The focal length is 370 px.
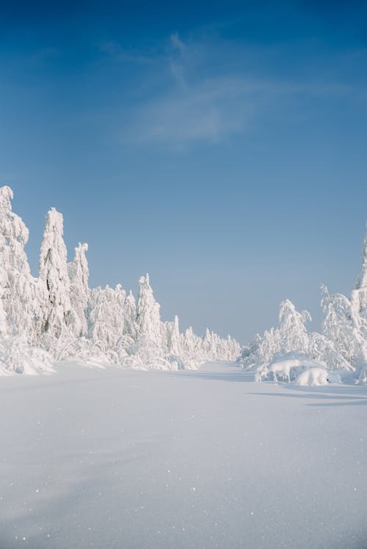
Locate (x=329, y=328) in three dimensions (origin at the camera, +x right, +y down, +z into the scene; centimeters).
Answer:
(635, 237, 1625)

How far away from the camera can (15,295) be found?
16266 mm

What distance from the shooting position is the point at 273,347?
42469 mm

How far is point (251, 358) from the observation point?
146 ft

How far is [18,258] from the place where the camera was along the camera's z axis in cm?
1653

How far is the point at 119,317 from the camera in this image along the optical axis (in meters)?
37.9

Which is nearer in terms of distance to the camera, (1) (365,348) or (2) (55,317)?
(1) (365,348)

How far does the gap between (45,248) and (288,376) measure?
17.8 m

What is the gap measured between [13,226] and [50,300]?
7865 millimetres

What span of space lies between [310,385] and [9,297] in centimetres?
1307

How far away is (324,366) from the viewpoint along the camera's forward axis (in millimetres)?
11820

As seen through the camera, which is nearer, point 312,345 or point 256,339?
point 312,345

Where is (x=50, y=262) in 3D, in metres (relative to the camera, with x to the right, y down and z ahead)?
(-8.42, -0.79, 23.56)

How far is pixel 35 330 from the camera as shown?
2242 centimetres

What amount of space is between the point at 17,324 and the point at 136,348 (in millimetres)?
11746

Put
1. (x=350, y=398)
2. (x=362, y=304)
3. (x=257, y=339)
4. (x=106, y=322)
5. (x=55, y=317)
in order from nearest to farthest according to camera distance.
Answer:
(x=350, y=398) < (x=362, y=304) < (x=55, y=317) < (x=106, y=322) < (x=257, y=339)

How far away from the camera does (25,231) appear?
1698 centimetres

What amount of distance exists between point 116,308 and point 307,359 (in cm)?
2891

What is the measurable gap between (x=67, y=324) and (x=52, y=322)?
4.76ft

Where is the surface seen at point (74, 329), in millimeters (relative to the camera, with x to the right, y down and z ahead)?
(-7468, 3772, 25547)

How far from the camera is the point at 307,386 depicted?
8.23 m

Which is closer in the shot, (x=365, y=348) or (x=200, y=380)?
(x=200, y=380)

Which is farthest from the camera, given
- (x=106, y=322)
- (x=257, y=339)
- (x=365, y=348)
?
(x=257, y=339)
